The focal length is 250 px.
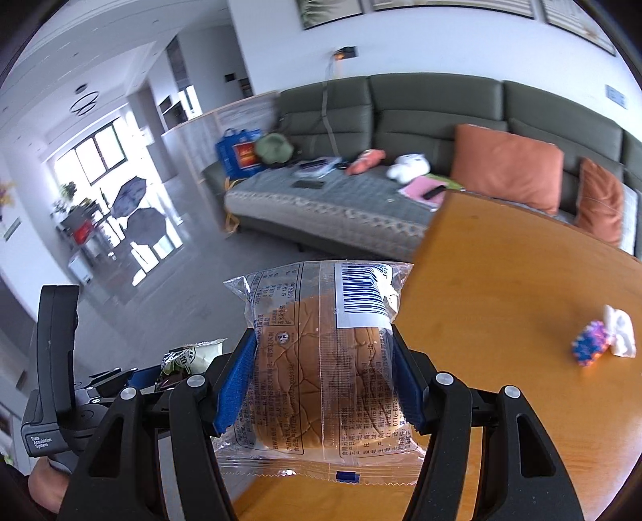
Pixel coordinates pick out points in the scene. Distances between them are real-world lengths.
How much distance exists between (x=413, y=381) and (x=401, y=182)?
3.578ft

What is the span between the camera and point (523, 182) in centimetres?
72.9

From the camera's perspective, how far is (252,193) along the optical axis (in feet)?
4.26

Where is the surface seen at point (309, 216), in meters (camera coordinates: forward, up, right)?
(1.068, 0.235, -0.049)

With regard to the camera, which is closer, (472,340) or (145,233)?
(472,340)

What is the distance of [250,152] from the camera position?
4.885 feet

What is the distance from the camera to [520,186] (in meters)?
0.74

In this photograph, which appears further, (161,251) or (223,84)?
(223,84)

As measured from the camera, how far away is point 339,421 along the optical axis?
0.09 meters

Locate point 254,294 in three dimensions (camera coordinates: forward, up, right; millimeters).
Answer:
(124, -13, -34)

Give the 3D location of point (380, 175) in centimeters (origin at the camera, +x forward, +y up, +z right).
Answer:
(112.8, 46.5, 29.3)

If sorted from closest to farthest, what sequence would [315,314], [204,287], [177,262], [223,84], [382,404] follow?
[382,404] → [315,314] → [204,287] → [177,262] → [223,84]

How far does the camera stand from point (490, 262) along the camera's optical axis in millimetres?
297

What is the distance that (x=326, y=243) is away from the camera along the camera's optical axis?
45.24 inches

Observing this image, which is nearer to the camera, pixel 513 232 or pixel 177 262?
pixel 513 232

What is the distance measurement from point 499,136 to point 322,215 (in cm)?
88.7

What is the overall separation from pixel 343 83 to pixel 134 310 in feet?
7.11

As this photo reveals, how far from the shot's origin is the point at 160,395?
6.7 cm

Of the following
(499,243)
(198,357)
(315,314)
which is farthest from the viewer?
(499,243)

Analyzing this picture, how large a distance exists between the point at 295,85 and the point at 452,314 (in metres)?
1.99

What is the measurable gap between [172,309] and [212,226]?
29.21 inches

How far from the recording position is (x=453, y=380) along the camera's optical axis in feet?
0.23

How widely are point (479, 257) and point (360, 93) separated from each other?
1.35m
